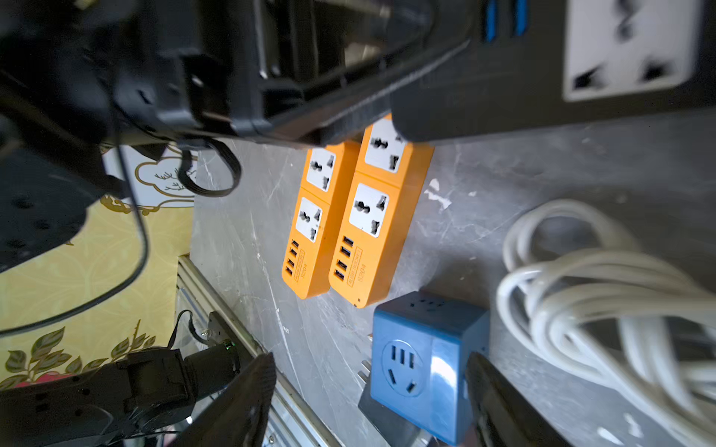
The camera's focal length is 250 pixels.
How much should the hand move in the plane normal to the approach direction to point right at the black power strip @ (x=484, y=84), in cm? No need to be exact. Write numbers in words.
Right: four centimetres, up: nine centimetres.
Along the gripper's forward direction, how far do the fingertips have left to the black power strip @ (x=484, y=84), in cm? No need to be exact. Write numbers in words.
Three centimetres.
